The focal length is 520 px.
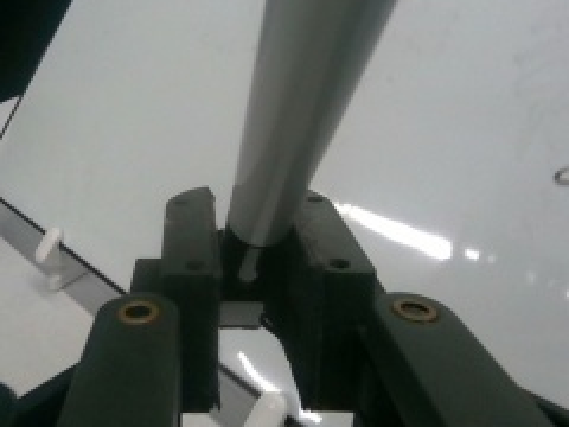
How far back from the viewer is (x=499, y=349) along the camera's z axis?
0.586 ft

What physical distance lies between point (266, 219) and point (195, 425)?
7.12 inches

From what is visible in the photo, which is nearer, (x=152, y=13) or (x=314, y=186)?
(x=314, y=186)

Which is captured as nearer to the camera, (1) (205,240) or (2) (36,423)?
(2) (36,423)

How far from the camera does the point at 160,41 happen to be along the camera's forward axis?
30.1cm

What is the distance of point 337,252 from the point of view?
0.269 feet

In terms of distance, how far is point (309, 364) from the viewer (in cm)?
8.1

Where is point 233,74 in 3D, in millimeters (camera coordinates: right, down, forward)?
(-27, -72, 266)

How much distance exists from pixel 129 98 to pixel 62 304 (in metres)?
0.130

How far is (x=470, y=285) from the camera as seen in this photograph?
18.8 cm

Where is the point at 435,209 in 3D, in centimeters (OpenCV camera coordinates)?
(5.4, -0.1, 20.1)

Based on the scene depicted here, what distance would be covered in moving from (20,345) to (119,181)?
0.106m

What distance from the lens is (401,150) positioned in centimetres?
21.3

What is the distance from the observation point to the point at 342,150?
0.225 meters

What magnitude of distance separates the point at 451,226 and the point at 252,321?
119mm

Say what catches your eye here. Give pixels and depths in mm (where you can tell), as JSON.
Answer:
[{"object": "marker", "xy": [325, 48]}, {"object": "whiteboard", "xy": [506, 96], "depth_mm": 203}]

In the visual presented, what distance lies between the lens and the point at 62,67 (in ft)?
1.121
